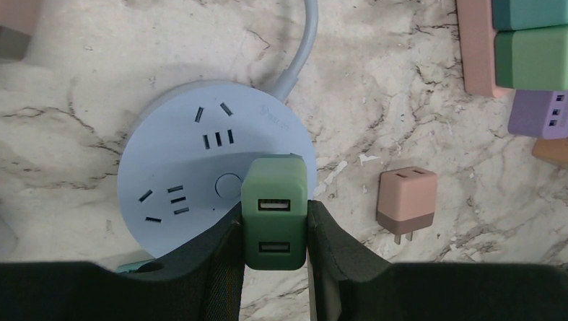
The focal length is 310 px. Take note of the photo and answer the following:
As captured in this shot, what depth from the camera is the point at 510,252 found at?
36.2 centimetres

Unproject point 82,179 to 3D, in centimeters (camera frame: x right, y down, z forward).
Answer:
(-10.8, 1.0, 16.9)

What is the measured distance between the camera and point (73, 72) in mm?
155

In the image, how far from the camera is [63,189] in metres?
0.17

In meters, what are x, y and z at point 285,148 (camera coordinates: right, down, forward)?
(0.001, -0.006, 0.169)

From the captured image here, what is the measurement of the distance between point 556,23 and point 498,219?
223mm

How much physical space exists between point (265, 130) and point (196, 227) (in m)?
0.06

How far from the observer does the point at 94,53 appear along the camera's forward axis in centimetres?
15.6

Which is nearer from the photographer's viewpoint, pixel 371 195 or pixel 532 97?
pixel 371 195

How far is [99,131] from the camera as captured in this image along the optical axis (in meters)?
0.17

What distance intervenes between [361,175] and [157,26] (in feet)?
0.55

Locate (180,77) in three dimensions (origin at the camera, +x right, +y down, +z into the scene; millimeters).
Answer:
(-57, -45, 174)

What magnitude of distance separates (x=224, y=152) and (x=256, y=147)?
17 mm

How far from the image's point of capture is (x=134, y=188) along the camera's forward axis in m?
0.15

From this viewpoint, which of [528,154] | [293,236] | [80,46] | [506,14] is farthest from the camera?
[528,154]

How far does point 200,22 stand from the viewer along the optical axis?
0.559ft

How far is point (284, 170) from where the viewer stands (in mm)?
129

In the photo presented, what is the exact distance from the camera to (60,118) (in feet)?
0.52

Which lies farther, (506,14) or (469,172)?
(469,172)

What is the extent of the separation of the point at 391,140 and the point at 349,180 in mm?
47

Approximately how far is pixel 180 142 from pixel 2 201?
9.5 cm

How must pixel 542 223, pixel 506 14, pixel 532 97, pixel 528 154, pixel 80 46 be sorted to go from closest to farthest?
1. pixel 80 46
2. pixel 506 14
3. pixel 532 97
4. pixel 528 154
5. pixel 542 223
